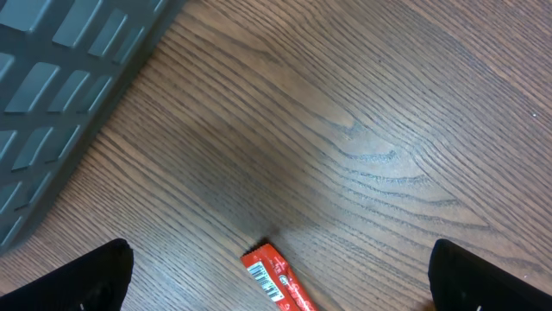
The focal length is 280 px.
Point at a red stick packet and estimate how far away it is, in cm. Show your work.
Location: (267, 266)
Endpoints: (267, 293), (293, 273)
Size in pixels = sqrt((293 - 267)^2 + (293 - 273)^2) = 33 px
Real size: about 2.6 cm
Depth = focal length * real size / size in pixels = 280 * 2.6 / 33 = 22.1 cm
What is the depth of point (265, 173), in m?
0.223
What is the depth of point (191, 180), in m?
0.225
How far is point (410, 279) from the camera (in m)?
0.226
